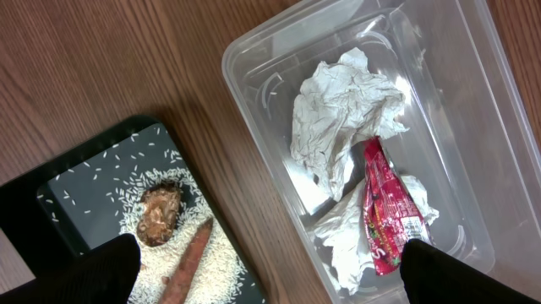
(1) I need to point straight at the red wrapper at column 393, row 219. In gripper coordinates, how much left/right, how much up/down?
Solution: It's 4.8 inches right and 4.2 inches down in the gripper's frame.
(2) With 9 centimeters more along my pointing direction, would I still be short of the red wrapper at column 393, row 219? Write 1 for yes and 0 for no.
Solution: 1
